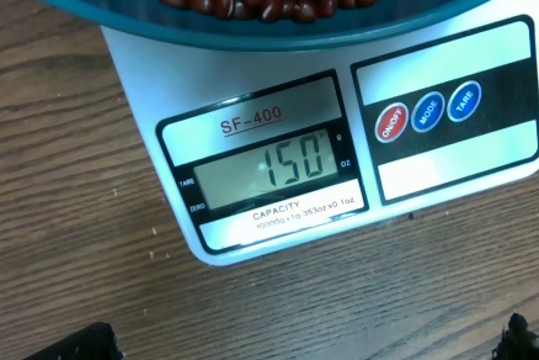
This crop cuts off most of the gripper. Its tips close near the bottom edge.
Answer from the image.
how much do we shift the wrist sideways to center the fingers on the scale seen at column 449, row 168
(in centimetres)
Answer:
right 5.4 cm
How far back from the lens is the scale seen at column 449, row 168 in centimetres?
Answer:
16.0 cm
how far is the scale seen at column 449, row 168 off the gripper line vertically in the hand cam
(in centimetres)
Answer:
up 1.5 cm
